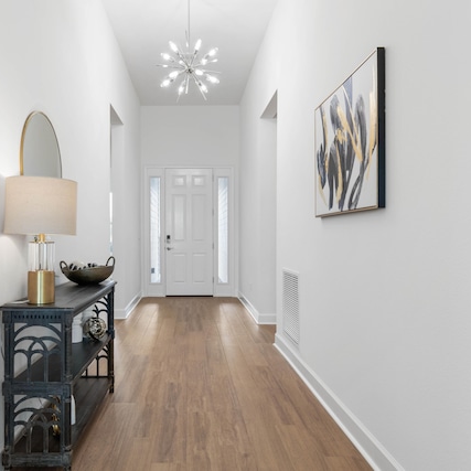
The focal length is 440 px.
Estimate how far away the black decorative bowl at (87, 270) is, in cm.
265.4
